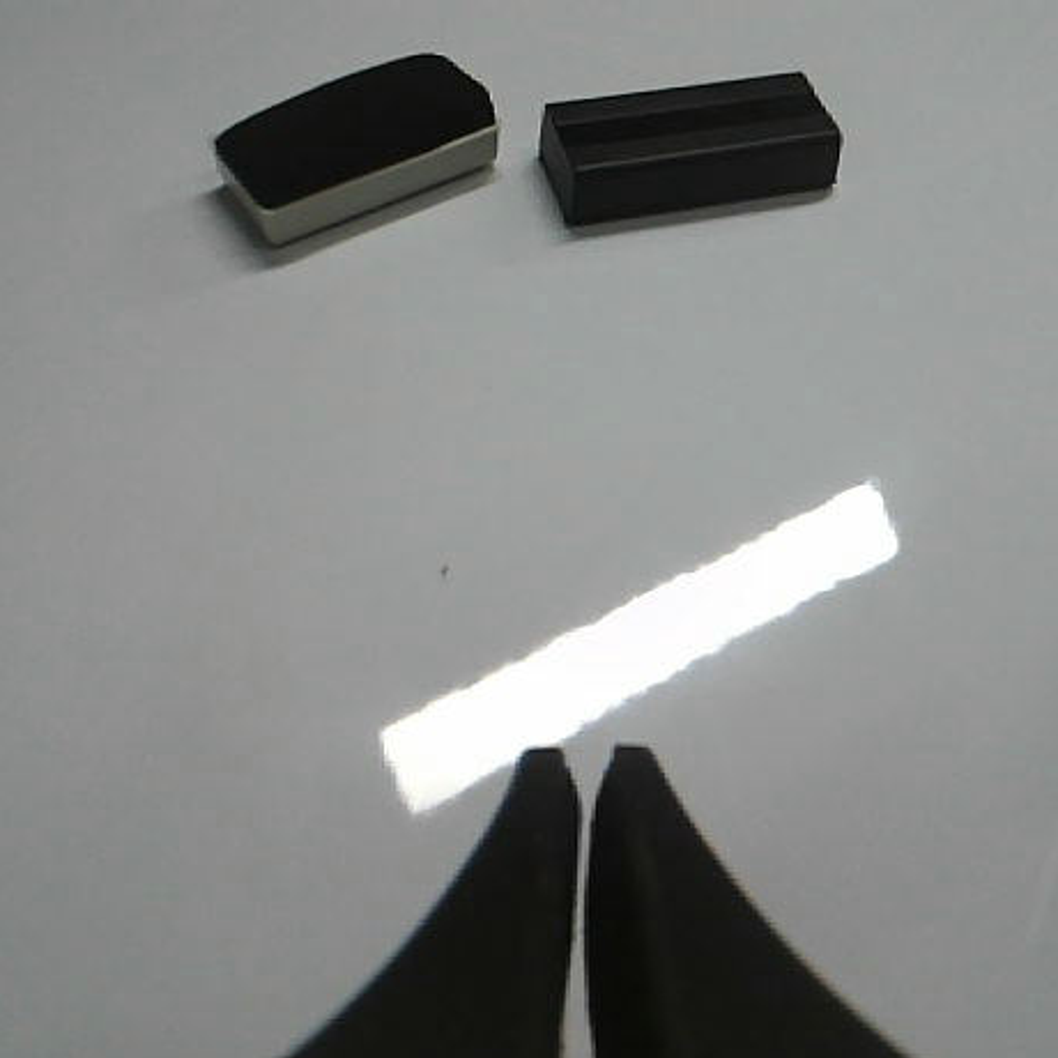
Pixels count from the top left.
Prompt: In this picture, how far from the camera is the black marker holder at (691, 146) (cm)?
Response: 48.1 cm

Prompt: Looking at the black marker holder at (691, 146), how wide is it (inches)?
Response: 2.1 in

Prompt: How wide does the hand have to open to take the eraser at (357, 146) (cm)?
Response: 5.9 cm

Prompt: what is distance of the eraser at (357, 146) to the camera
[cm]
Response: 47.4 cm

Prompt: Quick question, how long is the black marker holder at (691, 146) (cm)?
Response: 12.7 cm

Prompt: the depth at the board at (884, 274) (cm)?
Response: 47.8 cm

